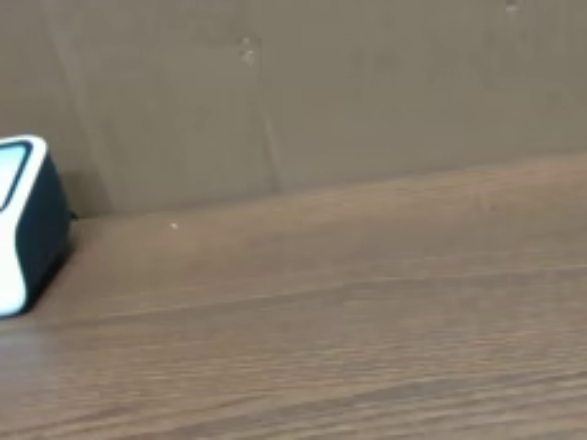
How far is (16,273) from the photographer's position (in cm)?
55.8

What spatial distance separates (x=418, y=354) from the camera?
1.398 ft

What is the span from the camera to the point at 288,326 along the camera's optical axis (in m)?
0.482

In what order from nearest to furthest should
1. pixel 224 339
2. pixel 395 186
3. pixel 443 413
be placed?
1. pixel 443 413
2. pixel 224 339
3. pixel 395 186

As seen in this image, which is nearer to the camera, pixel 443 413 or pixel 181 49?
pixel 443 413

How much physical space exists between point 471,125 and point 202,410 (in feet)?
1.001

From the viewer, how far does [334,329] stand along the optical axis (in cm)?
46.7

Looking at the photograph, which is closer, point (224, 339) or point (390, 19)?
point (224, 339)

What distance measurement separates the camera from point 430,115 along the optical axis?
61.1cm

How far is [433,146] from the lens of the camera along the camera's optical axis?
0.621 m

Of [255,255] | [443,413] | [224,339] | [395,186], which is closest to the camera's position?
[443,413]

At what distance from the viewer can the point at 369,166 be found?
63.9cm

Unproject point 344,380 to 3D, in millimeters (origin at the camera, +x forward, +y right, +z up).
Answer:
(423, 27, -82)

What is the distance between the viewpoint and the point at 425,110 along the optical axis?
61.0cm

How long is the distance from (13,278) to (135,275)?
0.264 ft

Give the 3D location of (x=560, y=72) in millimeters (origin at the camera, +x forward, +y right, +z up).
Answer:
(578, 191, 105)

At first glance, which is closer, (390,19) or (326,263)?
(326,263)

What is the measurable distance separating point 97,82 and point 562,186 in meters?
0.361

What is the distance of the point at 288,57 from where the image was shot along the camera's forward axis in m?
0.613

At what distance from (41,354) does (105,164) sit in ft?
0.692

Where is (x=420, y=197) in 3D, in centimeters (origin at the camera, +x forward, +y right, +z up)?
(59.6, 9.3, 1.7)

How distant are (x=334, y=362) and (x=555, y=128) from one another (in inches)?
10.73

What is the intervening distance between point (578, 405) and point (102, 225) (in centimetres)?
43.5
